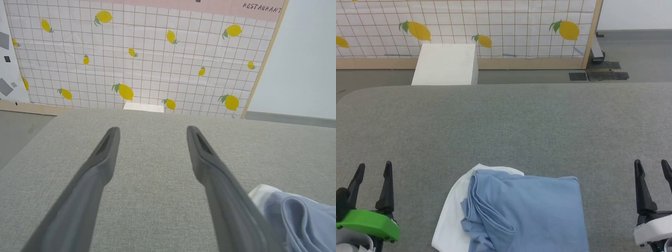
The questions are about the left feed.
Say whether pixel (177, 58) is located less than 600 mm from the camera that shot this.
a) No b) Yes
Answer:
a)
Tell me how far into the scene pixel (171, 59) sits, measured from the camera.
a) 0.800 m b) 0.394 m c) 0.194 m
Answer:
a)
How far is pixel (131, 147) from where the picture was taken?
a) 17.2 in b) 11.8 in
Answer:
b)
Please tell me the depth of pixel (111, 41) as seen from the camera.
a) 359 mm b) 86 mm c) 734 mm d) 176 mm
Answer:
c)
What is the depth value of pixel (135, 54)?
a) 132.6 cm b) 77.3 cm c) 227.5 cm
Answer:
b)
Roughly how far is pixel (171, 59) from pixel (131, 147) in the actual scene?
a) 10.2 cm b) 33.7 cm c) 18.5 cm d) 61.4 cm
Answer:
d)
